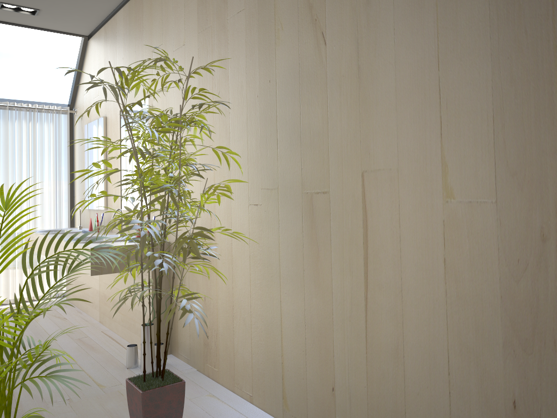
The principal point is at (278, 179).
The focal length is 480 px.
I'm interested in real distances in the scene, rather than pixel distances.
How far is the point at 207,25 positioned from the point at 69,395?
2.25 metres

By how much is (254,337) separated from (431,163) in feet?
4.53

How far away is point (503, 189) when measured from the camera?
1426mm

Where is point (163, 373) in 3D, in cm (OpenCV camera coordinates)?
(-51, 86, 213)

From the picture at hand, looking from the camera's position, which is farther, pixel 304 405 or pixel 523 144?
pixel 304 405

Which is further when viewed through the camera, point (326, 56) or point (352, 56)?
point (326, 56)

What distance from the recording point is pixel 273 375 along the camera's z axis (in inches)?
92.9

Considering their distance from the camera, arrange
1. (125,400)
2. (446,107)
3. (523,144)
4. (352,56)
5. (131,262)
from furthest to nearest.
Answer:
1. (125,400)
2. (131,262)
3. (352,56)
4. (446,107)
5. (523,144)

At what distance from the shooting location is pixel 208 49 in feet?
9.50

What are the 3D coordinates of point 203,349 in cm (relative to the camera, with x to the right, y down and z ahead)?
(-46, 103, 294)

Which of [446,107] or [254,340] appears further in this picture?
[254,340]

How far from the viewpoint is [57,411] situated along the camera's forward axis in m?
2.47

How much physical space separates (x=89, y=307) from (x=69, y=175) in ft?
5.46

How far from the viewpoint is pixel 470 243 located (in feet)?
4.96

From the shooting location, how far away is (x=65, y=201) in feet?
17.4

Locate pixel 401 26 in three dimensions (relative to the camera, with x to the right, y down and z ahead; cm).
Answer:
(44, -55, 173)

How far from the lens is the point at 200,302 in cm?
298

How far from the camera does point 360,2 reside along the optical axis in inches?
74.6

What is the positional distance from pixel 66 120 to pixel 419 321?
15.6 ft

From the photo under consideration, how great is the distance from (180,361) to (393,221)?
206 cm

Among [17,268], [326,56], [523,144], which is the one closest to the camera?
[523,144]

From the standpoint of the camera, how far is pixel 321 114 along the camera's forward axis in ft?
6.82

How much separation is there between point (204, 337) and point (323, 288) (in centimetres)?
118
